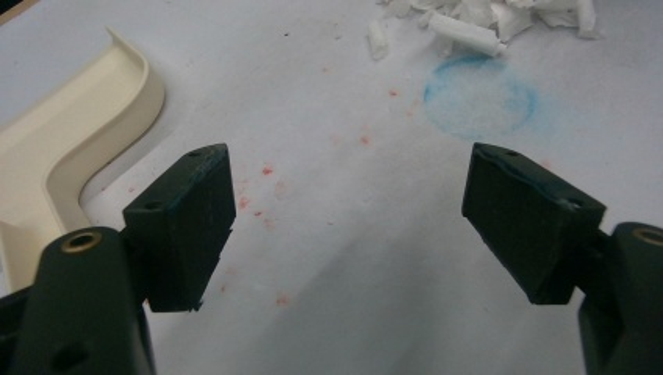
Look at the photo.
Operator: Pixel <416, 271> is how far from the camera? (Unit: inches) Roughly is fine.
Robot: Roughly 5 in from the viewpoint.
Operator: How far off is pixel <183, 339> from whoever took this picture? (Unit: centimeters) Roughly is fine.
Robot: About 12 cm.
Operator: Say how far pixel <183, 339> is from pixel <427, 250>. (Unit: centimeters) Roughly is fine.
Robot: That's roughly 9 cm.
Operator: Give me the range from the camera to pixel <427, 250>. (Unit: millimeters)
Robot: It's about 120 mm away.
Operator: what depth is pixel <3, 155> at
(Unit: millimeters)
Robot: That's 202 mm.
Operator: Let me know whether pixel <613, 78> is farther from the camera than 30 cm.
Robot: nope
